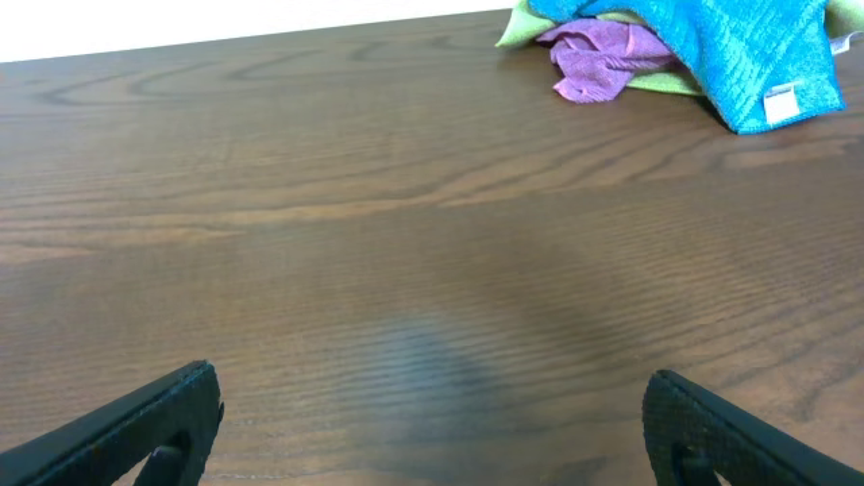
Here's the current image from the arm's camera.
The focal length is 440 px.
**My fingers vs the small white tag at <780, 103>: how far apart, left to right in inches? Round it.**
11 inches right

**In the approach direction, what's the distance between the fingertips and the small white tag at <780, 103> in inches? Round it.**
approximately 12 inches

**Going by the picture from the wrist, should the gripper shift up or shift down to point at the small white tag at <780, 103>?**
up

